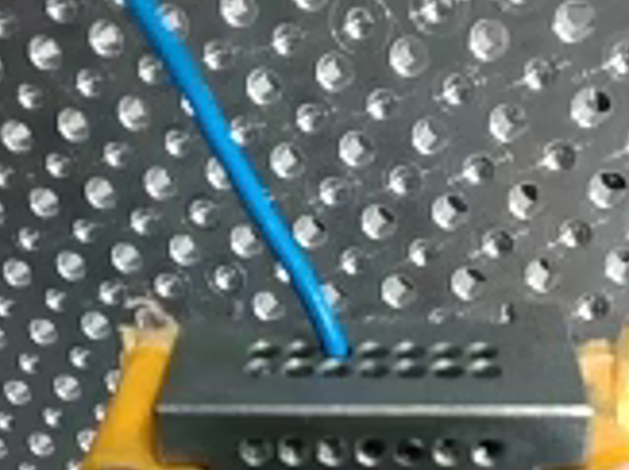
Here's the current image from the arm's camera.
distance from the connector at [364, 398] to pixel [48, 1]:
22 cm
farther from lens, the connector at [364, 398] or pixel [48, 1]:
pixel [48, 1]
pixel [407, 387] depth value:
12 cm
